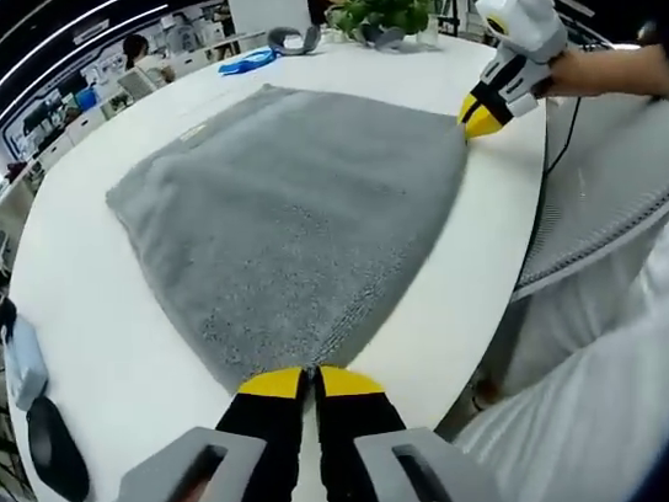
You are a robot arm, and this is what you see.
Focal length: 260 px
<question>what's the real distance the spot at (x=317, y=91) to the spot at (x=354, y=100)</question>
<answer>77mm</answer>
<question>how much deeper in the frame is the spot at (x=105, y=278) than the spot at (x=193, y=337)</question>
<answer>35mm</answer>
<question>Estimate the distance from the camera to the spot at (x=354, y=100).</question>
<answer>329mm</answer>
